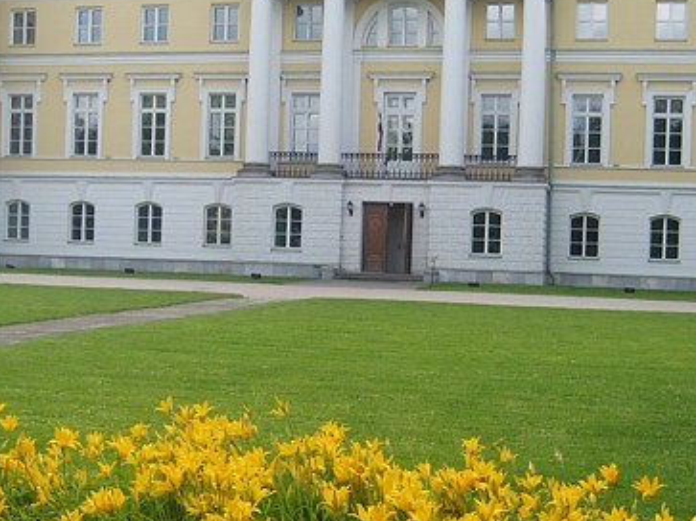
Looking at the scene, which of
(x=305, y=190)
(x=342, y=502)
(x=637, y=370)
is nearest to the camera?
(x=342, y=502)

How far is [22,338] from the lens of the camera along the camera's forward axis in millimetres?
19198

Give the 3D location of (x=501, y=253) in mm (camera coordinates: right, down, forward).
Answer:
(5598, -240, 47136)

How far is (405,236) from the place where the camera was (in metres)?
49.1

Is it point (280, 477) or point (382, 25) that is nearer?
point (280, 477)

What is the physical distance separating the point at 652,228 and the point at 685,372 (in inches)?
1288

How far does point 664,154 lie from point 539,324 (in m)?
25.5

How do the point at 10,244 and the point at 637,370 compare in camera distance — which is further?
the point at 10,244

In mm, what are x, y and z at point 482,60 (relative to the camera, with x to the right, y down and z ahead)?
(5078, -7581, 49122)

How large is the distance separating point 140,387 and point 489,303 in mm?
20039

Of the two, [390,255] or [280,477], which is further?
[390,255]

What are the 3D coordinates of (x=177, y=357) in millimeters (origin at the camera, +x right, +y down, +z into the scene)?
(-2218, 1258, 16642)

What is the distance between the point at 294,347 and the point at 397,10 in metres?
33.4

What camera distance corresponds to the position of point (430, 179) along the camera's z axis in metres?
48.3

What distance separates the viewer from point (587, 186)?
48.7 metres

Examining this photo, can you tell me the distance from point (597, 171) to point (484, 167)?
428cm

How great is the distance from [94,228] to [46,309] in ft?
91.8

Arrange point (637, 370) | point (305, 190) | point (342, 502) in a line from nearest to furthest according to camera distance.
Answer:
point (342, 502) → point (637, 370) → point (305, 190)

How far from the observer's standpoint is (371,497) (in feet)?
16.6

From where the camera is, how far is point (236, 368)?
1546 cm

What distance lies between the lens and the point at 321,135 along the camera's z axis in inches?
1915

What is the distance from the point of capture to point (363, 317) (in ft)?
84.8

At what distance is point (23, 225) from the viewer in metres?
53.5
